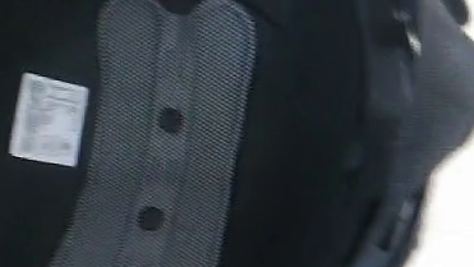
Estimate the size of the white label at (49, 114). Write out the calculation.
Actual size ≈ 4.0 cm
Endpoints: (42, 161), (56, 80)
Apparent size = √((56 - 42)² + (161 - 80)²) = 82 px
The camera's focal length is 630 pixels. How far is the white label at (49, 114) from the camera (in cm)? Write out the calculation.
Distance = focal length · actual size / apparent size = 630 · 4.0 / 82 = 30.7 cm
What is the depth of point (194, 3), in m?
0.307
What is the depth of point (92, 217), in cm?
29.8
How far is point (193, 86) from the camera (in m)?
0.308
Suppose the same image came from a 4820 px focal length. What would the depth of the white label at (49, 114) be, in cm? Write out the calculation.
Distance = focal length · actual size / apparent size = 4820 · 4.0 / 82 = 235.1 cm
